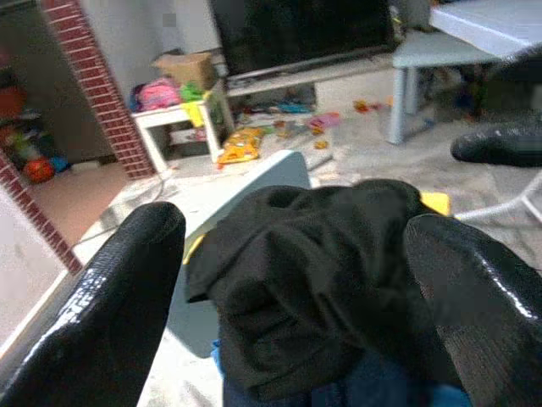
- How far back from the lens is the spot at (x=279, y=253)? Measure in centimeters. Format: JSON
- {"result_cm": 24.2}
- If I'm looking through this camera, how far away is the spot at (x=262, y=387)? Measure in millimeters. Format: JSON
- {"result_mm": 251}
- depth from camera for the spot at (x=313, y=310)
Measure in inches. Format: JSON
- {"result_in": 9.1}
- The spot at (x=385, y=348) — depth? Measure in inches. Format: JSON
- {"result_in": 9.4}
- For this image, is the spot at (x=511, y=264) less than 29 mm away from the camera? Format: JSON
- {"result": false}
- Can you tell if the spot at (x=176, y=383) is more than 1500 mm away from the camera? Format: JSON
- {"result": false}
